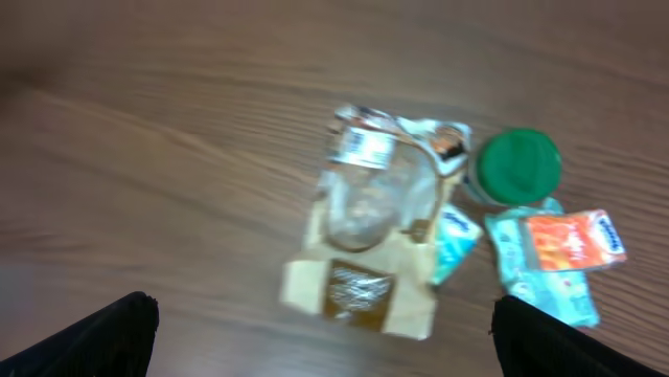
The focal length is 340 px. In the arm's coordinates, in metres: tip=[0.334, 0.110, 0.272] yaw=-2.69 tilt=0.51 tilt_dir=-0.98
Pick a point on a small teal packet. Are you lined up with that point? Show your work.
Small teal packet: pixel (451, 243)
Where the gripper would land: (352, 240)
Gap right in the picture ≈ 0.099 m
Gap up in the picture ≈ -0.002 m
Picture right, in the arm's axes = (cos(yaw), sin(yaw)) = (cos(-2.69), sin(-2.69)) = (-0.900, -0.436)
Picture up, in the arm's axes = (-sin(yaw), cos(yaw)) = (0.436, -0.900)
Move = gap right · picture right + gap up · picture up = 0.099 · (-0.900, -0.436) + (-0.002) · (0.436, -0.900) = (-0.090, -0.041) m
Goal = tip + move = (0.334, 0.110) + (-0.090, -0.041) = (0.244, 0.069) m
Distance to move = √((-0.090)² + (-0.041)²) = 0.099 m
Lined up (within 0.02 m)? 0.099 ≥ 0.02, so no
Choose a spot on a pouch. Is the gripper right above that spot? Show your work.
Pouch: pixel (365, 246)
Where the gripper would land: (352, 240)
Gap right in the picture ≈ 0.013 m
Gap up in the picture ≈ -0.007 m
Picture right, in the arm's axes = (cos(yaw), sin(yaw)) = (cos(-2.69), sin(-2.69)) = (-0.900, -0.436)
Picture up, in the arm's axes = (-sin(yaw), cos(yaw)) = (0.436, -0.900)
Move = gap right · picture right + gap up · picture up = 0.013 · (-0.900, -0.436) + (-0.007) · (0.436, -0.900) = (-0.015, 0.001) m
Goal = tip + move = (0.334, 0.110) + (-0.015, 0.001) = (0.319, 0.111) m
Distance to move = √((-0.015)² + 0.001²) = 0.015 m
Lined up (within 0.02 m)? 0.015 < 0.02, so yes
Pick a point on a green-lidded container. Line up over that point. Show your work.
Green-lidded container: pixel (518, 165)
Where the gripper would land: (352, 240)
Gap right in the picture ≈ 0.141 m
Gap up in the picture ≈ 0.067 m
Picture right, in the arm's axes = (cos(yaw), sin(yaw)) = (cos(-2.69), sin(-2.69)) = (-0.900, -0.436)
Picture up, in the arm's axes = (-sin(yaw), cos(yaw)) = (0.436, -0.900)
Move = gap right · picture right + gap up · picture up = 0.141 · (-0.900, -0.436) + 0.067 · (0.436, -0.900) = (-0.098, -0.122) m
Goal = tip + move = (0.334, 0.110) + (-0.098, -0.122) = (0.236, -0.012) m
Distance to move = √((-0.098)² + (-0.122)²) = 0.156 m
Lined up to begin with (within 0.02 m)? 0.156 ≥ 0.02, so no
